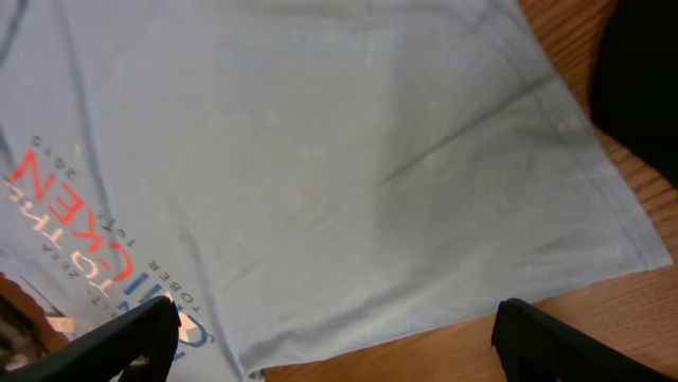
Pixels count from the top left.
I need to move sideways to line up with the black garment at <634, 88>, and the move is 17.5cm to the right.
The fingertips would come level with the black garment at <634, 88> after a forward move of 13.7cm.
In the wrist camera image, pointing straight at the black garment at <634, 88> requires the gripper to move up.
